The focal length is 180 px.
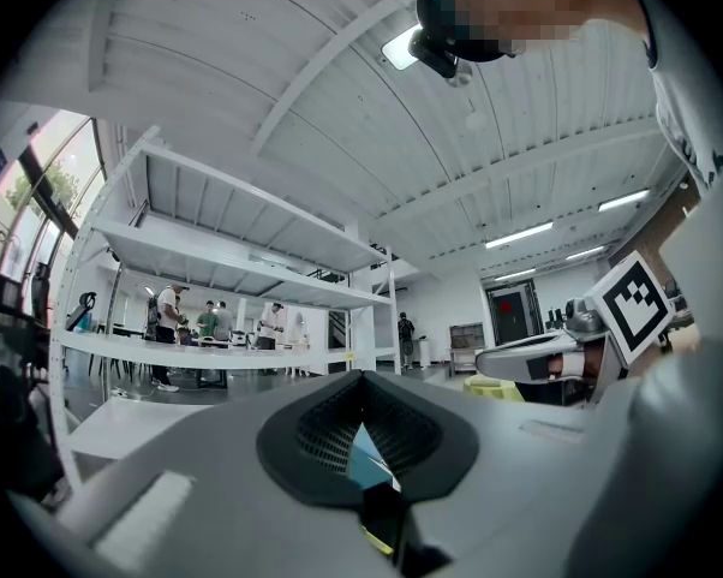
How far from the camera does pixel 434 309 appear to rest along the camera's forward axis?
463.6 centimetres

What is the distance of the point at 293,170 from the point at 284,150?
8.67 inches

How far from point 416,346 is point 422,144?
435.7 centimetres

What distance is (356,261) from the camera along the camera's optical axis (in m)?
1.69

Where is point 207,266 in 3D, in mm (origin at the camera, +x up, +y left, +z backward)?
(108, 754, -718)

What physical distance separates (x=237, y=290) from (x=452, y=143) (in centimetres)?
231.0

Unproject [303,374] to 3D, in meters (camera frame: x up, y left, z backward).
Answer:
(-1.962, 1.327, -3.816)

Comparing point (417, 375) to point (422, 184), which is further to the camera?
point (417, 375)

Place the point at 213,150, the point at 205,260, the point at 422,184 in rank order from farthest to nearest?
the point at 422,184 → the point at 213,150 → the point at 205,260

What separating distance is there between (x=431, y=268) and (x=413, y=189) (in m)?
2.46

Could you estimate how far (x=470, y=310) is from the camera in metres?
4.21

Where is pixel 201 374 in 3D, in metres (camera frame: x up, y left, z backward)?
(-1.331, 2.453, -2.079)

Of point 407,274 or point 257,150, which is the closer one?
point 257,150

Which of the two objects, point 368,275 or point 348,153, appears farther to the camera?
point 368,275

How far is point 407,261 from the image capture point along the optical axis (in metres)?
3.44

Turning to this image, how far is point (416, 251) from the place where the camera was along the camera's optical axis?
3560 mm

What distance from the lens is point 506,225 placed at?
2.68 metres

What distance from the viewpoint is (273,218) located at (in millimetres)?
1027

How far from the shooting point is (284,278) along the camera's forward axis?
84.3cm

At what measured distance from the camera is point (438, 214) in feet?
8.22

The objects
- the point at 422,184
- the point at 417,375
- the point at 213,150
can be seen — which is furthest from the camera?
the point at 417,375

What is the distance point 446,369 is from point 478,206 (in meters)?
3.61

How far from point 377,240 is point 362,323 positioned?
150.2 cm
